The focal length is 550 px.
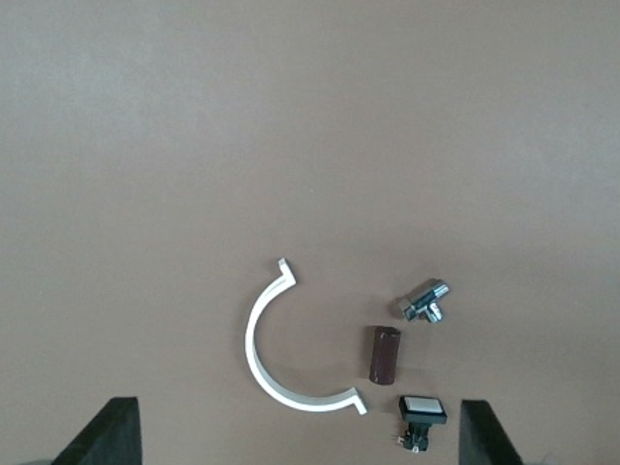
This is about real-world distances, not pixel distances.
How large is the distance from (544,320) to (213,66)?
47.9cm

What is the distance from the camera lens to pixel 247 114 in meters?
0.59

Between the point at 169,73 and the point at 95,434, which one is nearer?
the point at 95,434

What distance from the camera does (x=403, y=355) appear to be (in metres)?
0.64

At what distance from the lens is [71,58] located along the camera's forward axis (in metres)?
0.58

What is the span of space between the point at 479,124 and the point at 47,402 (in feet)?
1.91

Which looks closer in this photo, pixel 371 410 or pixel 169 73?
pixel 169 73

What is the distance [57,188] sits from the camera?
1.963 ft

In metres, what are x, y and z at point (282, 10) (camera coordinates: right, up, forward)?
(-0.029, 0.237, 0.580)

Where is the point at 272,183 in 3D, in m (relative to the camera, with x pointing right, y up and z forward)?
(-0.041, 0.054, 0.606)

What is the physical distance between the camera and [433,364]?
641 mm

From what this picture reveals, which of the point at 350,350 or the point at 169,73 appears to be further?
the point at 350,350

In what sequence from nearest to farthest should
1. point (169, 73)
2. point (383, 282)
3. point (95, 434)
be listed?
point (95, 434) → point (169, 73) → point (383, 282)

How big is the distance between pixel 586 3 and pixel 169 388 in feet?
2.10

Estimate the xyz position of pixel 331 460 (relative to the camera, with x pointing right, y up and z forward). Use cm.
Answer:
(2.6, -27.1, 65.3)

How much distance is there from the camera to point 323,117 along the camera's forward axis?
1.962 feet

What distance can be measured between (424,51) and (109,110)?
13.67 inches

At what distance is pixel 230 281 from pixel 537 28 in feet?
1.46

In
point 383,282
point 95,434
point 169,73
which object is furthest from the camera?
point 383,282

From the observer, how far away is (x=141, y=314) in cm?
62.1

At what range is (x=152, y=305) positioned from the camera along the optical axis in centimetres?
62.0

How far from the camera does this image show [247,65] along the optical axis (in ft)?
1.93

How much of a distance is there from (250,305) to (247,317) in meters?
0.01
